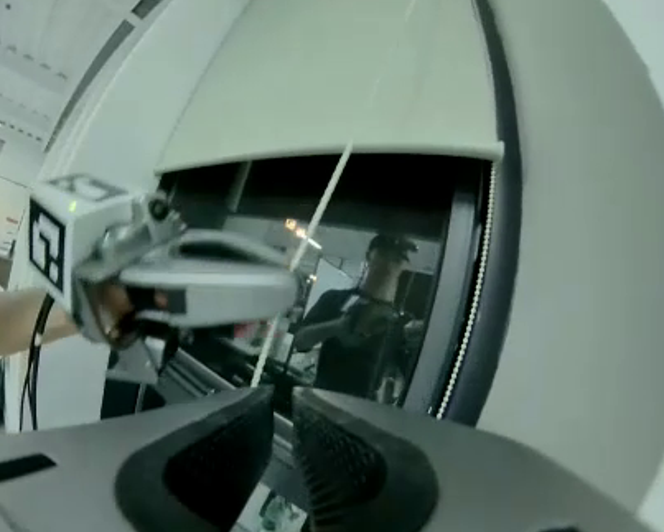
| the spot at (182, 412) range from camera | 68 mm |
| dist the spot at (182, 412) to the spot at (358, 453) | 59 mm |
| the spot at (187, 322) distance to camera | 123 mm |
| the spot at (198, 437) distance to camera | 58 mm |
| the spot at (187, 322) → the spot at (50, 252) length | 99 mm |
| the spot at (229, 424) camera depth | 72 mm |
